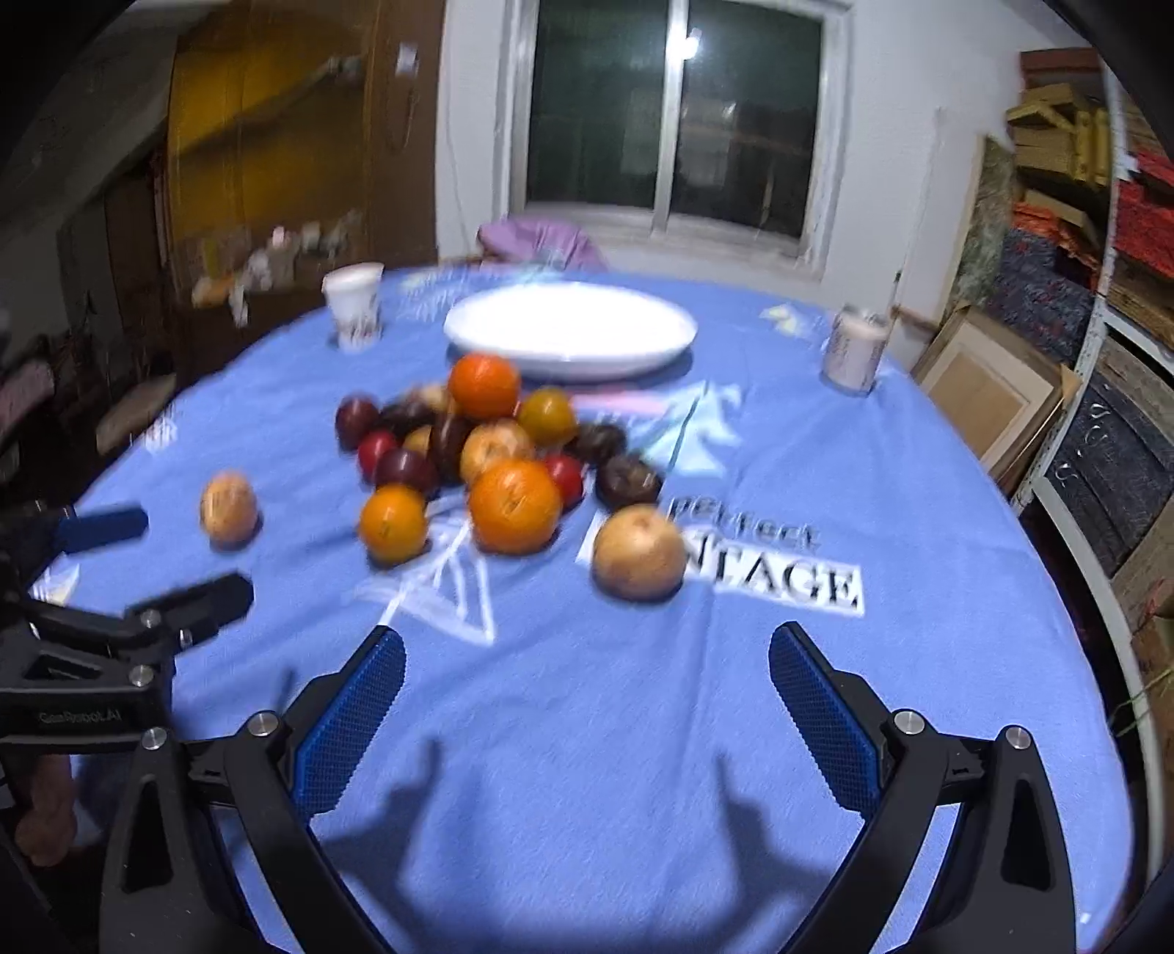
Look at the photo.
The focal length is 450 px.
Input: Looking at the bigger orange at (515, 501), how wide is it?
A: 4.6 cm
B: 8.6 cm
Output: A
Input: Depth-wise, which is further back, the white oval plate at (556, 329) or the bigger orange at (515, 501)?
A: the white oval plate
B: the bigger orange
Output: A
